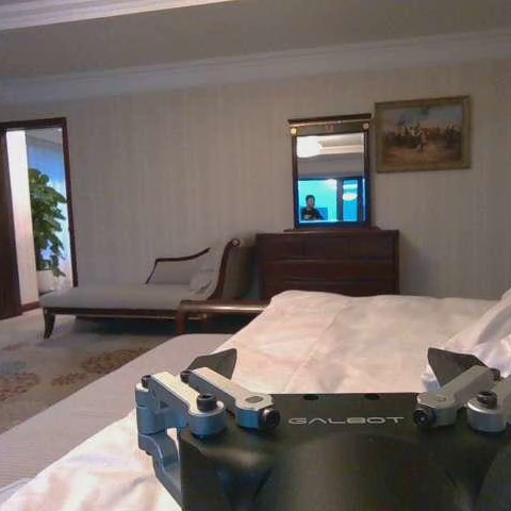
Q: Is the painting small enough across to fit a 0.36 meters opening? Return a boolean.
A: False
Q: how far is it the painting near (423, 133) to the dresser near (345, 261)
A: Around 1.29 meters
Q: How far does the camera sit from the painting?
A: Around 3.51 meters
